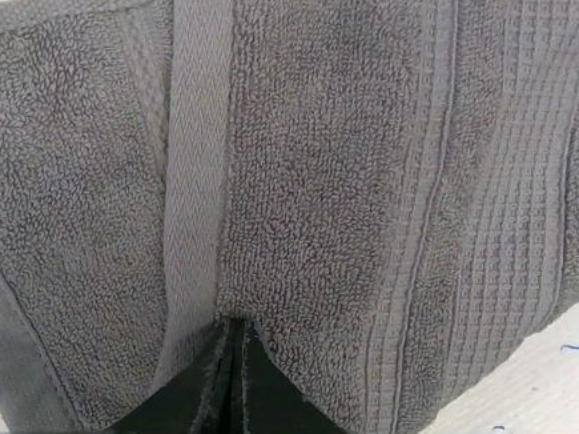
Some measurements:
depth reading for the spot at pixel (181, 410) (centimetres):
8.1
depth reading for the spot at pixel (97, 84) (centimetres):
13.0
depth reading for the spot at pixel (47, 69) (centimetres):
12.6
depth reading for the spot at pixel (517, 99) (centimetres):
16.0
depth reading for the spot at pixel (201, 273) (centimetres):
14.0
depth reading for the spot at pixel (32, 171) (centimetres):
12.7
